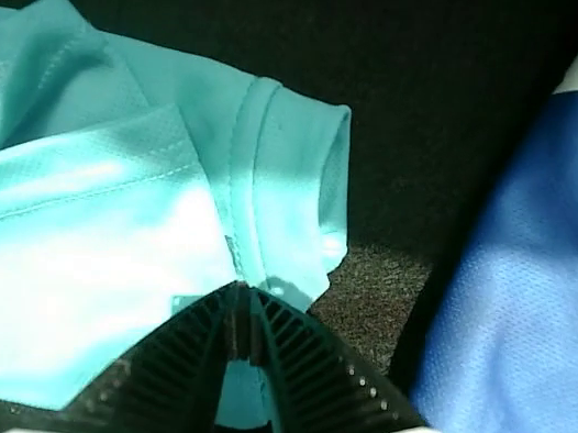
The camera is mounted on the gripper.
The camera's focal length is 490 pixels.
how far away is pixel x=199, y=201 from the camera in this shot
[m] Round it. It's 0.14 m away.
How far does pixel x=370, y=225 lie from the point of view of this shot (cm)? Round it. The depth is 16 cm.
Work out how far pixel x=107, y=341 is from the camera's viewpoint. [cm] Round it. Its depth is about 14 cm.
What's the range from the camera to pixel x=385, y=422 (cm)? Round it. Maybe 9 cm.
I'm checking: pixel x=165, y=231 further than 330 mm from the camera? no
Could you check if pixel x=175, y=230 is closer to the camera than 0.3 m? yes
